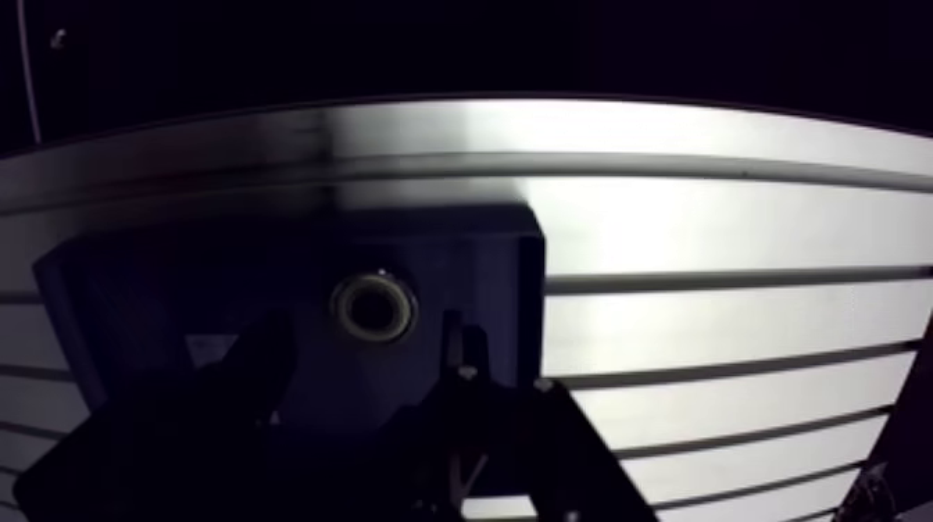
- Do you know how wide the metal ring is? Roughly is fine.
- Around 3 cm across.
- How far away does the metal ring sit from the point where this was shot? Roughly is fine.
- 19 cm, roughly.
